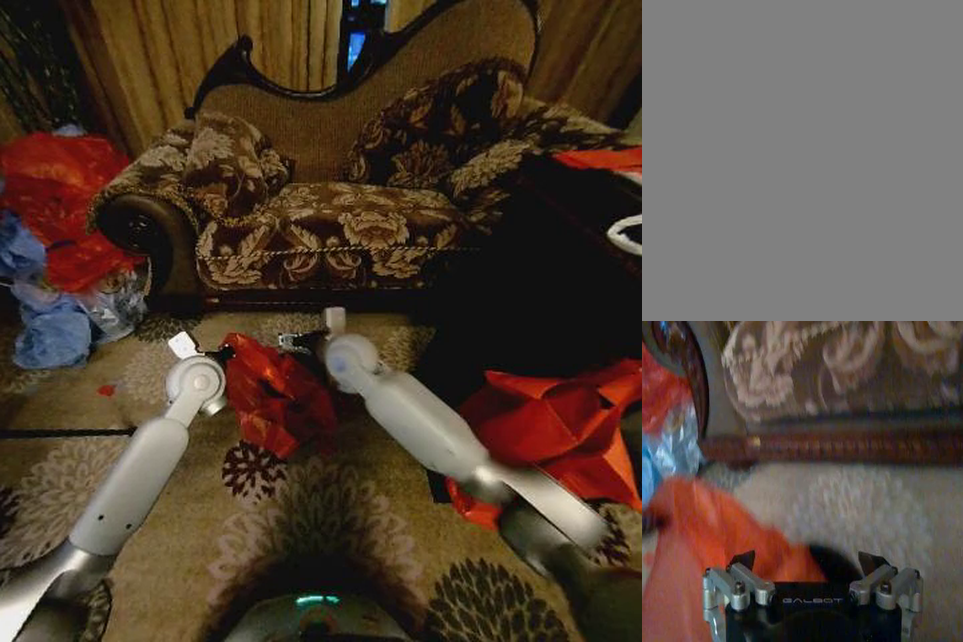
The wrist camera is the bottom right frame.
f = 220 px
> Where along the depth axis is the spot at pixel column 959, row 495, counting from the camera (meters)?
0.679
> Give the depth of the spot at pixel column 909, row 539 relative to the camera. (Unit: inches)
25.2
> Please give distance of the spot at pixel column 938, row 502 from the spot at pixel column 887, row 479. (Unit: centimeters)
16.1
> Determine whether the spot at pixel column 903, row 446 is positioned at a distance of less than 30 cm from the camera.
No.
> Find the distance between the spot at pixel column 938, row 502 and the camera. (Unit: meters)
0.684
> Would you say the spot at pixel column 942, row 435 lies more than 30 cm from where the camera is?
Yes.
